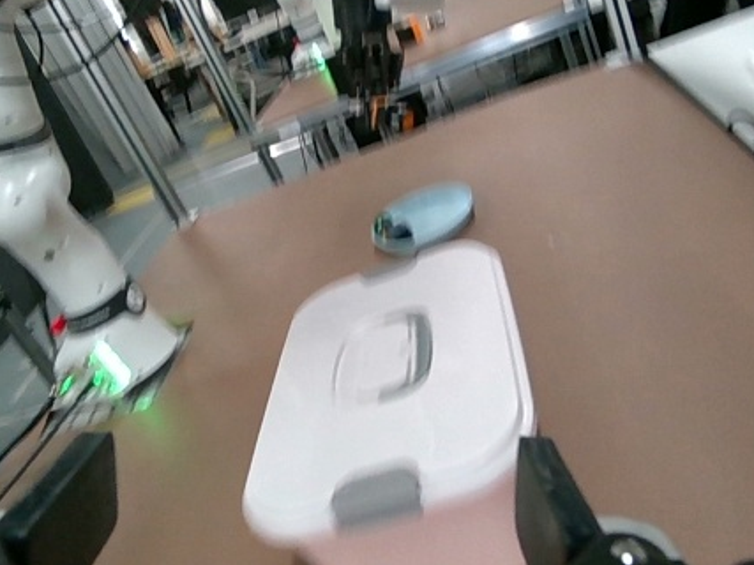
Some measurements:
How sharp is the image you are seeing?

It is somewhat soft and blurry, though the main shapes are still easy to make out.

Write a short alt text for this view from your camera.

A white-lidded container and a light blue object on a brown table beside a white robot arm.

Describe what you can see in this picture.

A container with a white lid and grey clips sits between dark gripper fingers on a brown tabletop, with a light blue rounded object behind it, a white robot arm to the left, and a workshop-like area in the background.

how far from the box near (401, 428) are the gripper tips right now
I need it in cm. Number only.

38.8

